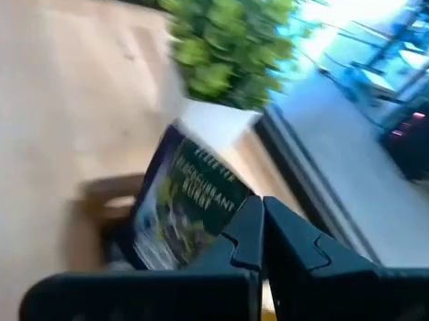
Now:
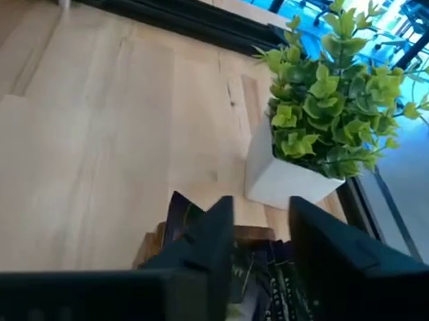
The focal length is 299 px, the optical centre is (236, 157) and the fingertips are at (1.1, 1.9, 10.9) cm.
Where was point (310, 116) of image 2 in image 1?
[217, 48]
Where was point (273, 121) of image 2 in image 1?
[181, 60]
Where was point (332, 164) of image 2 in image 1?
[243, 95]
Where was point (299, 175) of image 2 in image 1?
[216, 113]
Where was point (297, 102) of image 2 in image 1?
[200, 35]
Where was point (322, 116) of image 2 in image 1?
[228, 46]
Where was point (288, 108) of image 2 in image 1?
[193, 43]
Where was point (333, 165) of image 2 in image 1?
[244, 96]
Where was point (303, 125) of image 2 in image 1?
[212, 58]
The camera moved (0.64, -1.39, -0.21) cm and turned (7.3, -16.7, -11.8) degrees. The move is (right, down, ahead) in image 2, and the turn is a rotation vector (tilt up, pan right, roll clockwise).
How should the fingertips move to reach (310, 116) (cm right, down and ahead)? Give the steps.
In image 1: (217, 48)
Lens distortion: small
Without the rotation = (217, 48) rotated by (-7.3, 16.7, 11.8) degrees = (323, 94)
Parallax in y = 94 − 116 = -22 px
Pixels from centre = 94 − 157 = -63 px
Depth = (focal length × move down − pixels from centre × move ahead) ÷ parallax = (299 × (-1.39) − (-63) × (-0.21)) ÷ (-22) = (-415.61 − 13.23) ÷ (-22) = -428.84 ÷ (-22) = 19.5 cm
Right of the camera = (x − centre x) × depth ÷ focal length = (310 − 236) × 19.5 ÷ 299 = 4.8 cm
Down from the camera = (y − centre y) × depth ÷ focal length = (116 − 157) × 19.5 ÷ 299 = -2.7 cm
Offset = (right, down, depth) − fingertips = (4.8, -2.7, 19.5) − (1.1, 1.9, 10.9) = (3.7, -4.6, 8.6) cm
Between the fingers? no
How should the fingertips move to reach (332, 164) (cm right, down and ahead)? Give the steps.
In image 1: (243, 95)
Lens distortion: small
Without the rotation = (243, 95) rotated by (-7.3, 16.7, 11.8) degrees = (341, 144)
Parallax in y = 144 − 164 = -20 px
Pixels from centre = 144 − 157 = -13 px
Depth = (focal length × move down − pixels from centre × move ahead) ÷ parallax = (299 × (-1.39) − (-13) × (-0.21)) ÷ (-20) = (-415.61 − 2.73) ÷ (-20) = -418.34 ÷ (-20) = 20.9 cm
Right of the camera = (x − centre x) × depth ÷ focal length = (332 − 236) × 20.9 ÷ 299 = 6.7 cm
Down from the camera = (y − centre y) × depth ÷ focal length = (164 − 157) × 20.9 ÷ 299 = 0.5 cm
Offset = (right, down, depth) − fingertips = (6.7, 0.5, 20.9) − (1.1, 1.9, 10.9) = (5.6, -1.4, 10.0) cm
Between the fingers? no
